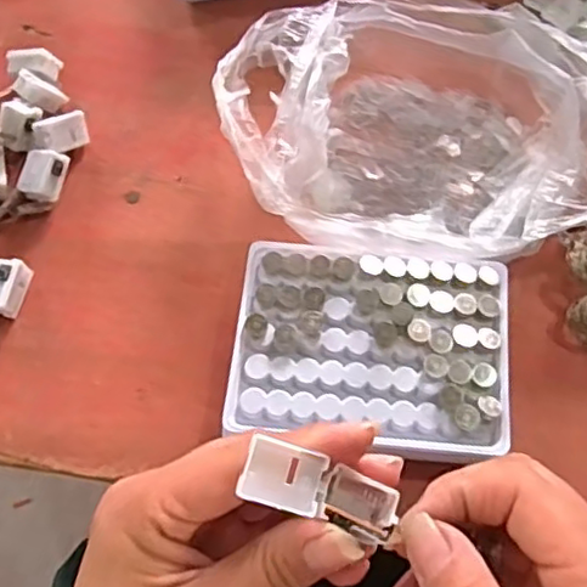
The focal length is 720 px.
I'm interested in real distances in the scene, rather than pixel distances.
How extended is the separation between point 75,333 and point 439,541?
0.746 ft

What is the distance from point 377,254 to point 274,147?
2.97 inches

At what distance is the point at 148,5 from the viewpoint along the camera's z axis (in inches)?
18.09

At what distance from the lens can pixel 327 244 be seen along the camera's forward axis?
0.368 metres

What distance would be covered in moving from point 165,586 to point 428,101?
11.81 inches

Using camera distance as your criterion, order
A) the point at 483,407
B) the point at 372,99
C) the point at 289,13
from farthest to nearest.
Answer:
the point at 372,99
the point at 289,13
the point at 483,407

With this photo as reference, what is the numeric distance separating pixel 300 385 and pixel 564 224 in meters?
0.152

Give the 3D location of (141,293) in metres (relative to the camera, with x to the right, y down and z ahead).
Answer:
(-0.080, -0.001, 0.392)

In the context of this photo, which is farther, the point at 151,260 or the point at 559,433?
the point at 151,260

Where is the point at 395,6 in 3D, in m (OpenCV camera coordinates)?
(0.057, -0.161, 0.390)

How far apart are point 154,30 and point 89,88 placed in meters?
0.057

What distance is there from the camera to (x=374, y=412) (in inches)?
13.30

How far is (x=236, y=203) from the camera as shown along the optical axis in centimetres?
40.8

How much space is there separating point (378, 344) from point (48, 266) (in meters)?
0.187

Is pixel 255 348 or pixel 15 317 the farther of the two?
pixel 15 317

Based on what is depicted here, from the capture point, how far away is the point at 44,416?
1.219 feet

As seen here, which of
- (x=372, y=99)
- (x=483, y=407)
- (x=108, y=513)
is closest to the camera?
(x=108, y=513)

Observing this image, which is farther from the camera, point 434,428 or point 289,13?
point 289,13

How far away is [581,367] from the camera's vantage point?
1.205 feet

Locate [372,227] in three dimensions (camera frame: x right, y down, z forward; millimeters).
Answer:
(39, -33, 357)

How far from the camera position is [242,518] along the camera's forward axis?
276 millimetres

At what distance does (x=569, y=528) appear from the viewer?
219 mm

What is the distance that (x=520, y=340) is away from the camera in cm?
37.3
